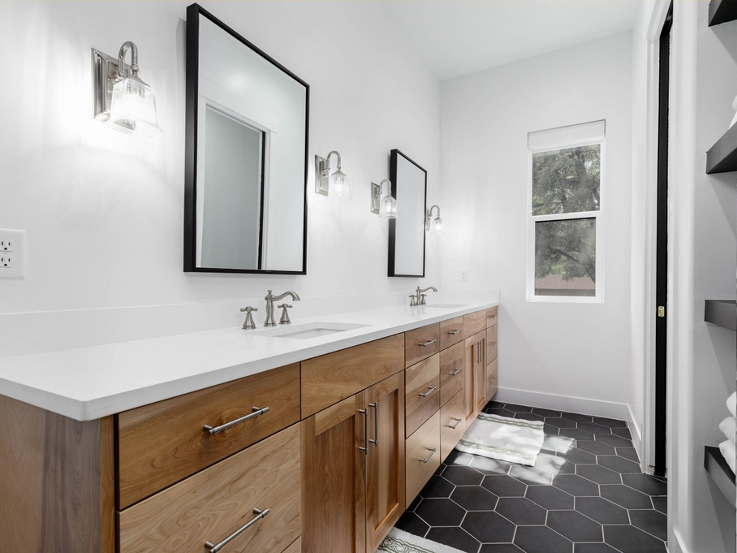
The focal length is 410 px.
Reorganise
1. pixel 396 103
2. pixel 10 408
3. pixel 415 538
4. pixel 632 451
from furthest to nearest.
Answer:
1. pixel 396 103
2. pixel 632 451
3. pixel 415 538
4. pixel 10 408

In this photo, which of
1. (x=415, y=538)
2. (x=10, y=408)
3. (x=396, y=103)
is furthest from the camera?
(x=396, y=103)

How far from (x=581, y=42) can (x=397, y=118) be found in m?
1.63

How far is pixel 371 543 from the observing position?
4.78 ft

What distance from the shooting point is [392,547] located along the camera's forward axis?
1.59 m

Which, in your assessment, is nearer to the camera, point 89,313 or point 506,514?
point 89,313

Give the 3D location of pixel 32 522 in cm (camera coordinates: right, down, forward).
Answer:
(-66, 48, 79)

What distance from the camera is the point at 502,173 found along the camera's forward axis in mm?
3499

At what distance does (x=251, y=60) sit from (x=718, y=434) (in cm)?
211

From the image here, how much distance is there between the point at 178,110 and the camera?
4.61ft

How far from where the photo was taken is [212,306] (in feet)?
4.98

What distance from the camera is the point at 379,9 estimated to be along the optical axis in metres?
2.74

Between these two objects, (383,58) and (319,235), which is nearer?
(319,235)

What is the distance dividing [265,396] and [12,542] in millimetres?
575

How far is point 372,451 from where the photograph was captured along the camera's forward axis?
1470mm

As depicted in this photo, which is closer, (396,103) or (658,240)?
(658,240)

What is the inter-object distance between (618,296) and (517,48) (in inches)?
82.6

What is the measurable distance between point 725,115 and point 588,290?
86.4 inches

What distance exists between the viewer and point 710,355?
1.27 meters

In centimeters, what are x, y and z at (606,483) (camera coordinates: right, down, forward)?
(121, 105, 210)

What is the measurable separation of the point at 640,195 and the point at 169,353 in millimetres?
2719

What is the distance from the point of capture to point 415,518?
5.86ft

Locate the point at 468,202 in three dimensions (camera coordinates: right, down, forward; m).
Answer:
(0.89, -0.66, 3.65)
